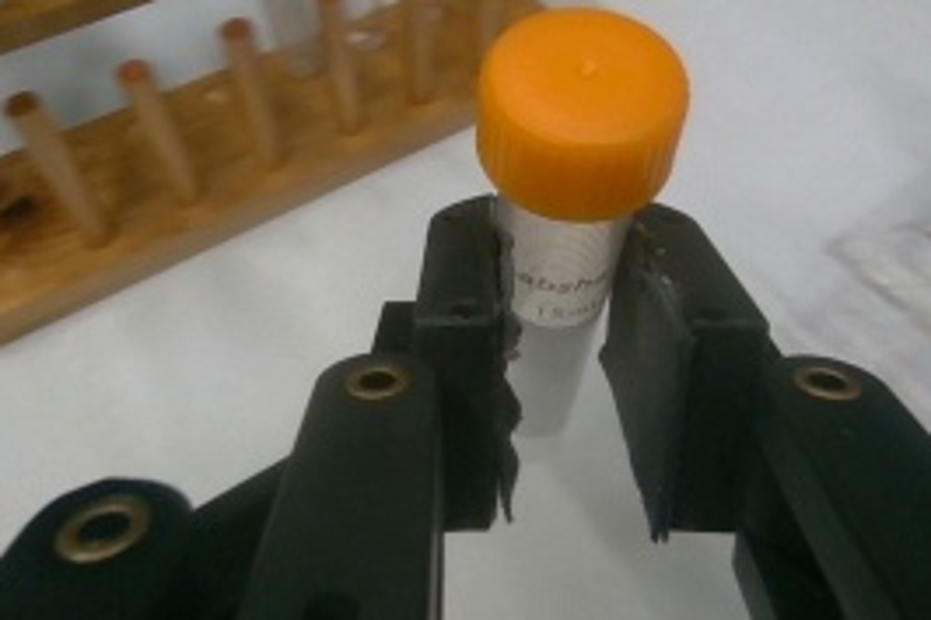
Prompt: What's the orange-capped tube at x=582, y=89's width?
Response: 0.6 inches

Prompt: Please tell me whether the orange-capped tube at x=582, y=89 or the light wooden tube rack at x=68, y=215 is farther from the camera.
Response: the light wooden tube rack

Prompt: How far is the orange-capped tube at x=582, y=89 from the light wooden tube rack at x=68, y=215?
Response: 8.6 inches

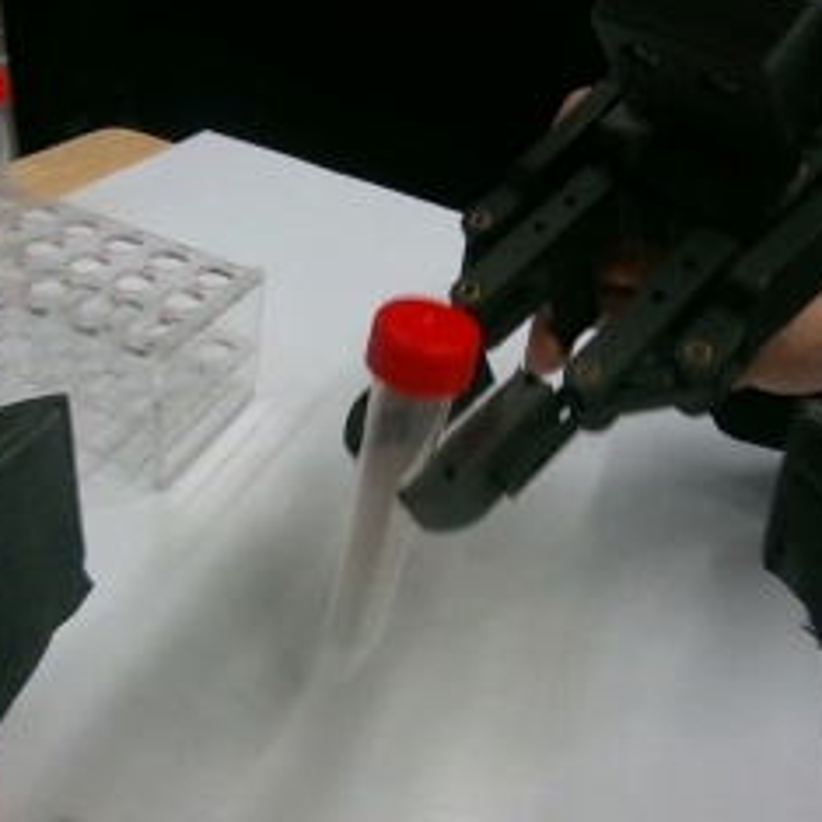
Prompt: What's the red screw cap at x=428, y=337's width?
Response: 0.8 inches

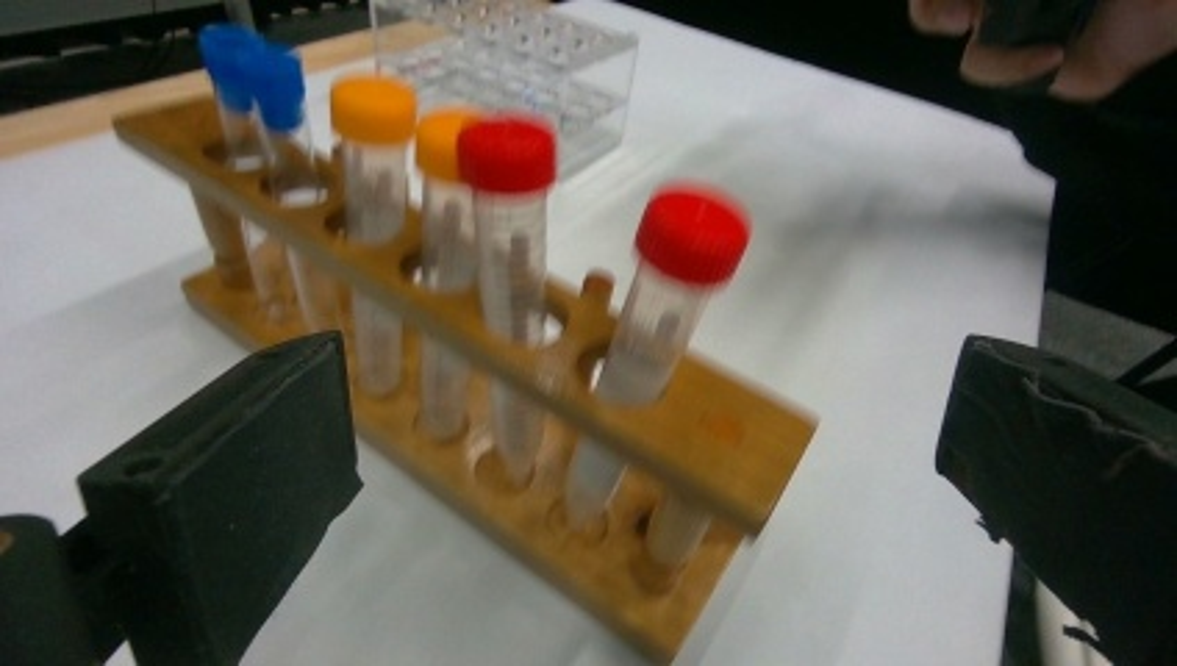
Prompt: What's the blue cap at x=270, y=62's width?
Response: 0.5 inches

